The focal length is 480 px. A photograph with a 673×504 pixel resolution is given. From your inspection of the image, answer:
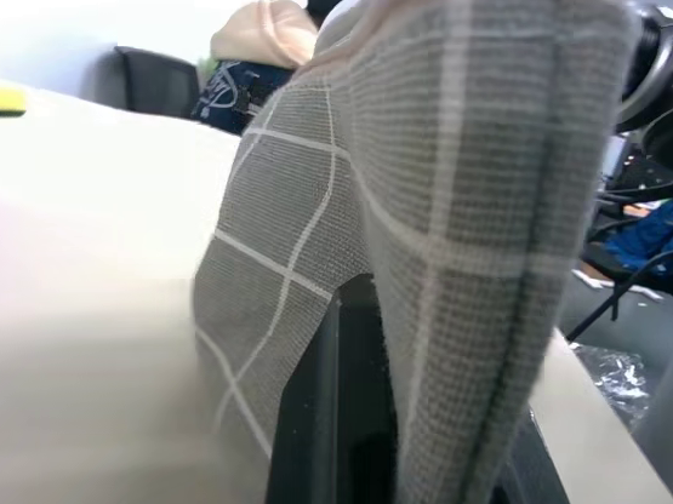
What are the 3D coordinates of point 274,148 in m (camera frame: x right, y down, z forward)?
(-0.018, -0.030, 0.138)

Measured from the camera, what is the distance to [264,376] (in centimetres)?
11.7

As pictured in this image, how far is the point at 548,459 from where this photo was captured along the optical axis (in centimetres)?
6.2

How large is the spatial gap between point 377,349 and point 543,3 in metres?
0.044

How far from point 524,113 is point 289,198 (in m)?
0.083

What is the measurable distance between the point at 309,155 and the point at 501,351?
80 mm

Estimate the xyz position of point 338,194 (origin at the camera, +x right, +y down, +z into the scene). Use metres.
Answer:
(0.001, -0.013, 0.107)

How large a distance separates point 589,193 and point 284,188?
0.088 meters

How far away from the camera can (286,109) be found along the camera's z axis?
13.7 cm

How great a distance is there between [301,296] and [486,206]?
0.067m

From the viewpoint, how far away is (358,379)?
0.062 m

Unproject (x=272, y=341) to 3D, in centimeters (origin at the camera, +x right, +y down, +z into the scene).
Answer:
(-1.6, 2.2, 11.7)

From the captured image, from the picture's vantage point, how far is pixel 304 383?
0.212 feet

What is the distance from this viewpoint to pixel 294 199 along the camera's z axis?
0.404ft

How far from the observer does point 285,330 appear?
11.3 centimetres

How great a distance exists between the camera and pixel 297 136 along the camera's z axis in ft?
0.418

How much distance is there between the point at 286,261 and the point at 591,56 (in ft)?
0.277

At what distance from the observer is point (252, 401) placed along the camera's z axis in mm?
120
